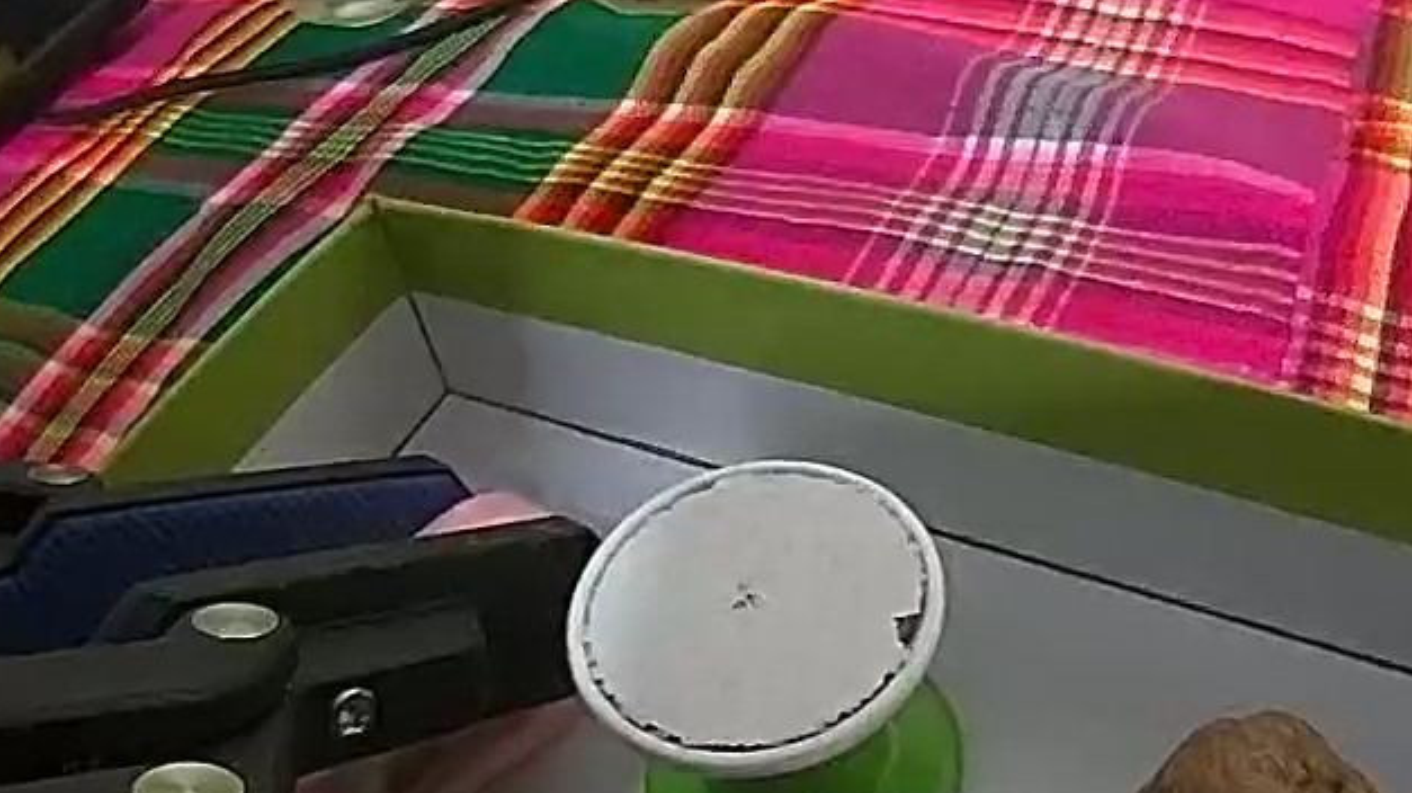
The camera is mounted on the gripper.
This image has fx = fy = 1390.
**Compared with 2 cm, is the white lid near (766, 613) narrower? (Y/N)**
N.

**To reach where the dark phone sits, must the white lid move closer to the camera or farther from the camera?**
Farther.

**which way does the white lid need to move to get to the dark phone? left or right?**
Left.

